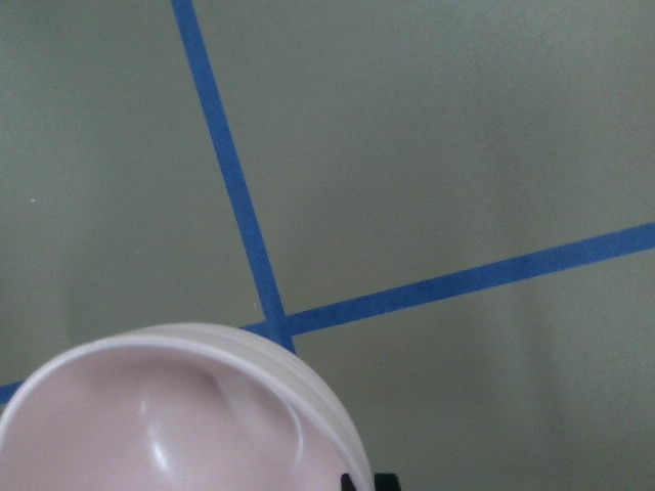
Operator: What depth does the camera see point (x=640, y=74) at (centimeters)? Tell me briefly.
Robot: Approximately 18.5 cm.
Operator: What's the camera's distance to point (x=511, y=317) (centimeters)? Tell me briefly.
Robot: I'd estimate 20.1 cm.
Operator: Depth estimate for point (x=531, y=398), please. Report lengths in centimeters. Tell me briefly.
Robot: That's 20.3 cm.
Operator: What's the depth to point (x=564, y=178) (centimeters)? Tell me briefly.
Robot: Point (x=564, y=178) sits about 19.3 cm away.
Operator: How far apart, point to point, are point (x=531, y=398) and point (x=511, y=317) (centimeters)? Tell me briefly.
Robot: Straight line: 3.7 cm.
